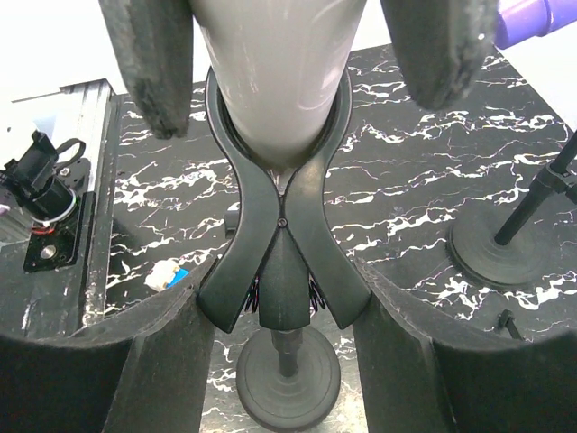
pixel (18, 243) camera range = 509 millimetres
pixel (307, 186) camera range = 105 millimetres
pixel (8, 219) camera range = 530 millimetres
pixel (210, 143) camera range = 584 millimetres
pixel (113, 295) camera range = 451 millimetres
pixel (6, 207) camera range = 520 millimetres
